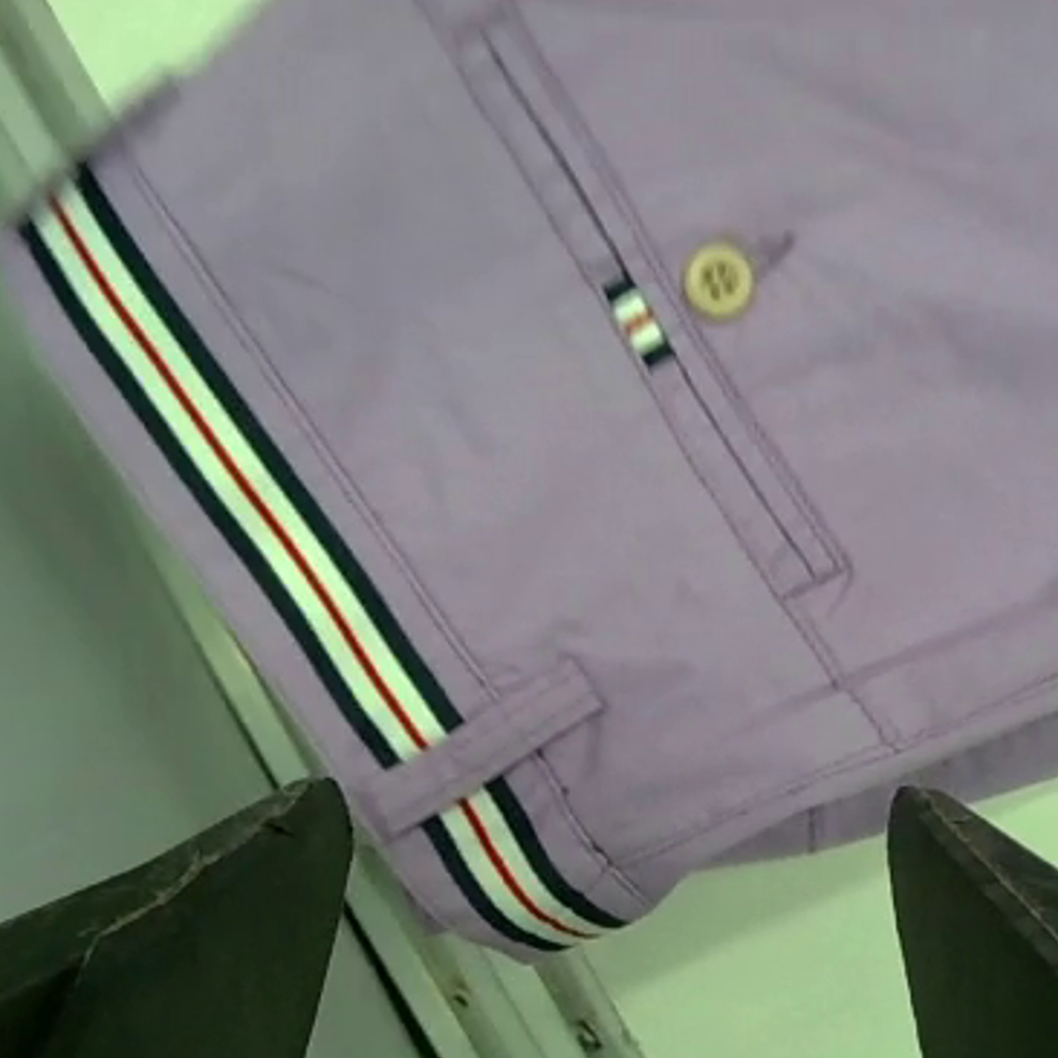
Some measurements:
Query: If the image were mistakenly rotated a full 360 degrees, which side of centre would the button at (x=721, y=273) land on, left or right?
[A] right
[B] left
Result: [A]
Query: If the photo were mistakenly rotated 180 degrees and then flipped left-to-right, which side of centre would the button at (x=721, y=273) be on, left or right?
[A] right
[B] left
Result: [A]
